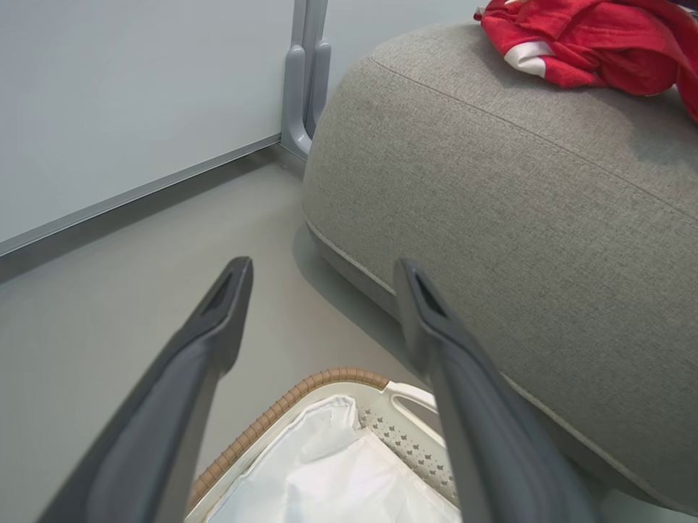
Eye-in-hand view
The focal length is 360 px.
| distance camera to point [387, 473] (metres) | 0.33 |
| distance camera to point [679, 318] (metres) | 0.26 |
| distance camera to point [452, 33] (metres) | 0.36 |
